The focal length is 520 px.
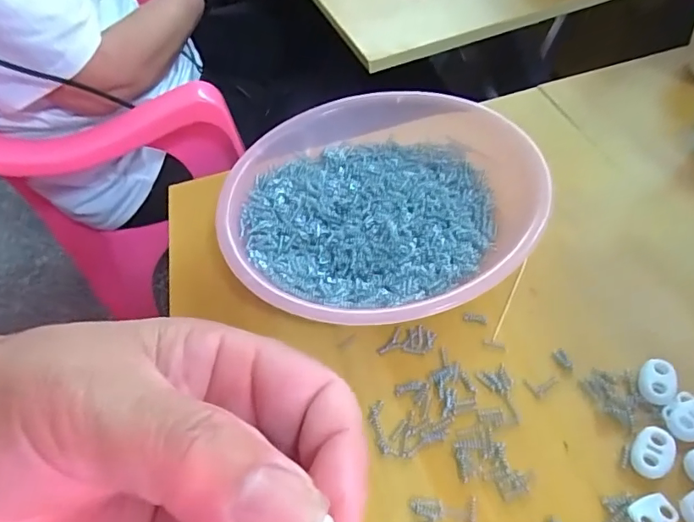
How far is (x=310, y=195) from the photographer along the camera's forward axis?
324 millimetres

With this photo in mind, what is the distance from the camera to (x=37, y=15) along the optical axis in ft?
1.720

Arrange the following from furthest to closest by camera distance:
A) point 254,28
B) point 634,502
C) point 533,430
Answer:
point 254,28 → point 533,430 → point 634,502

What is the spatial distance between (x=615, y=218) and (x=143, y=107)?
49.3cm

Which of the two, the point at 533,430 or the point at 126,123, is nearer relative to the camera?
the point at 533,430

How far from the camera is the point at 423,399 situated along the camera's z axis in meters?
0.253

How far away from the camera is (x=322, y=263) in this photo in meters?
0.298

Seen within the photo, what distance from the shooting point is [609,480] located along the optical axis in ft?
0.716

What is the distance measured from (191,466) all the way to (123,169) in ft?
2.120

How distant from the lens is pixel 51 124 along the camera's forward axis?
2.024ft

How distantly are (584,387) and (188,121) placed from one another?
1.575ft

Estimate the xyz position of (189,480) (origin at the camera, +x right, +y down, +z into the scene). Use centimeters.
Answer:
(-3.1, 4.4, 10.3)

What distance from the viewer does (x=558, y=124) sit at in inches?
14.47

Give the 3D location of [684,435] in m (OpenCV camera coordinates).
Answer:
(0.144, 0.074, 0.221)

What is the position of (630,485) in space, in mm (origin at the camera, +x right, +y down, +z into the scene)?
(118, 93, 215)

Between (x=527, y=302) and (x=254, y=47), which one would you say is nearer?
(x=527, y=302)

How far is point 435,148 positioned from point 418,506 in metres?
0.231

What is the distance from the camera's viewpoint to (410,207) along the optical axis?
314mm

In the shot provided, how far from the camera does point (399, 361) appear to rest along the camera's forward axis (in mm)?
270

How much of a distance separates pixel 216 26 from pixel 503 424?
742 mm

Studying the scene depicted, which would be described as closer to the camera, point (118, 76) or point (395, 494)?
point (395, 494)

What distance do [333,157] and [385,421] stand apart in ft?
0.613

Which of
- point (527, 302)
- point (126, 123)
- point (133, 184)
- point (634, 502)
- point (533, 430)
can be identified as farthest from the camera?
point (133, 184)
